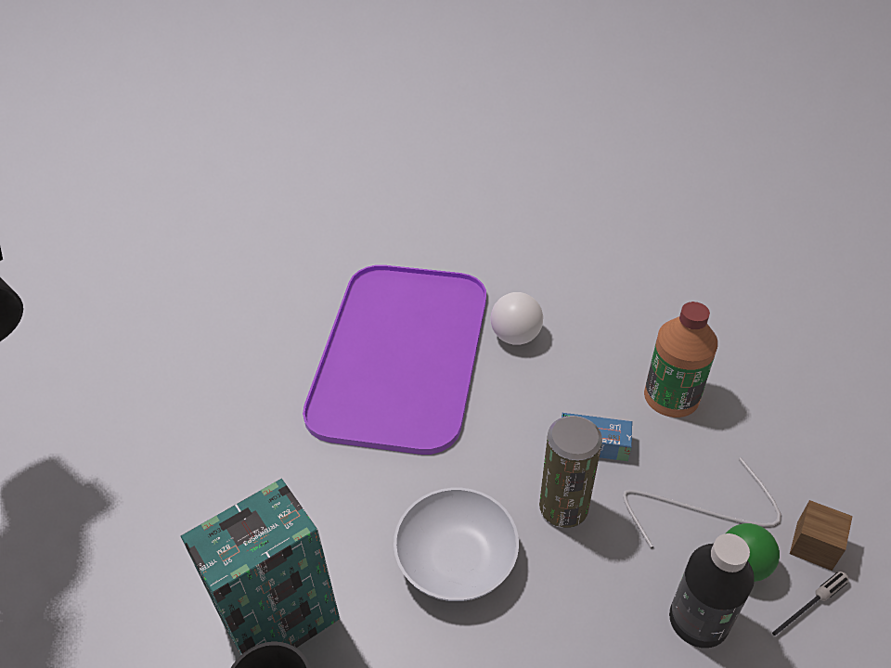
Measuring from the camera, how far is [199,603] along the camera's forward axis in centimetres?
84.6

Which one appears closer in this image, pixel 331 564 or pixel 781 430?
pixel 331 564

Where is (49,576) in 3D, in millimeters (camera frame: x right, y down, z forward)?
(-410, 251, 869)

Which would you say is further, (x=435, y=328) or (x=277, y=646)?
(x=435, y=328)

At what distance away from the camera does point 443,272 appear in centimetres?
116.1

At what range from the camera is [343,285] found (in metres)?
1.162

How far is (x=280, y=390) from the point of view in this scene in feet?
3.397

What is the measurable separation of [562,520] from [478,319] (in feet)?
1.056

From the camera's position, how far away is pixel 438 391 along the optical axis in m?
1.025

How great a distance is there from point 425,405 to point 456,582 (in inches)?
9.11

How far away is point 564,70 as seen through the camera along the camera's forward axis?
1.547 meters

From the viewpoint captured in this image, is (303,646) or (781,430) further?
(781,430)

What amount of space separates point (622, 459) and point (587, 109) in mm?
735

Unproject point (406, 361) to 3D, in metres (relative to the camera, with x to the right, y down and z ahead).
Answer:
(-0.050, 0.035, 1.060)

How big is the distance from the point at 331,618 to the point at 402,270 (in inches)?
20.11

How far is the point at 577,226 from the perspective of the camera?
123.9 cm

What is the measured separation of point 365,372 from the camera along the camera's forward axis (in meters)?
1.049
